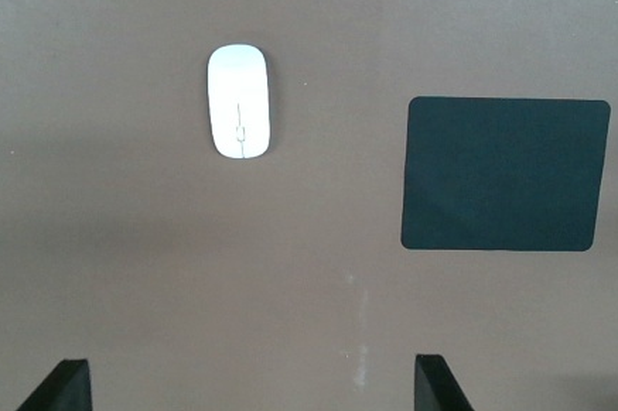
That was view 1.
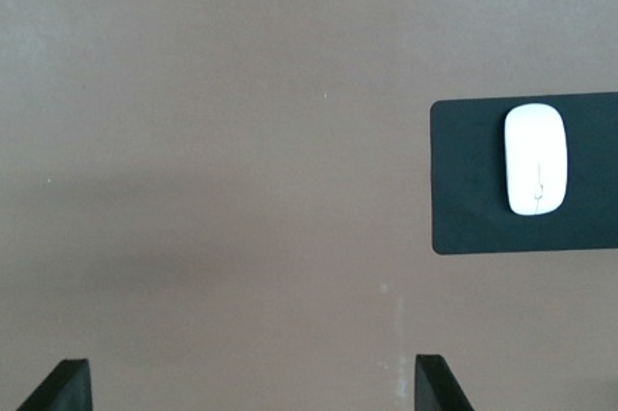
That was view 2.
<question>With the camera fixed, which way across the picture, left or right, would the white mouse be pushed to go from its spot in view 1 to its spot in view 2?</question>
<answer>right</answer>
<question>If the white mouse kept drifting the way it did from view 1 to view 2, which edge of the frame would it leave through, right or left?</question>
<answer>right</answer>
